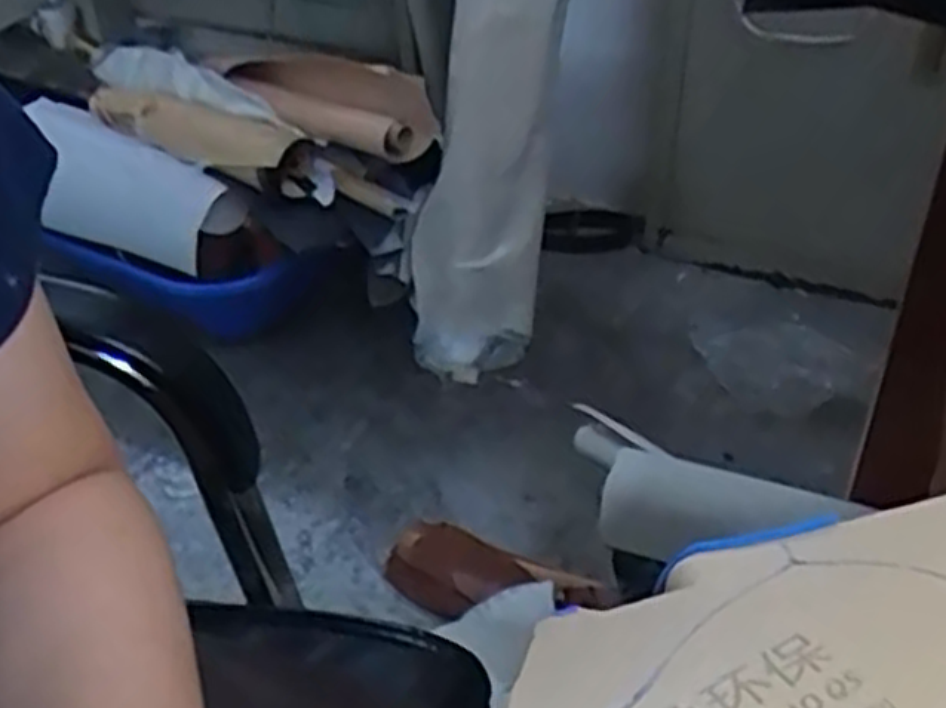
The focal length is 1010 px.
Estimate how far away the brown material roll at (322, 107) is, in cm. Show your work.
Edges: (208, 59), (441, 136)
Physical span ≈ 33.3 cm
Span in pixels = √((441 − 208)² + (136 − 59)²) = 245 px
Depth = focal length × physical span ÷ span in pixels = 1010 × 33.3 ÷ 245 = 137.3 cm
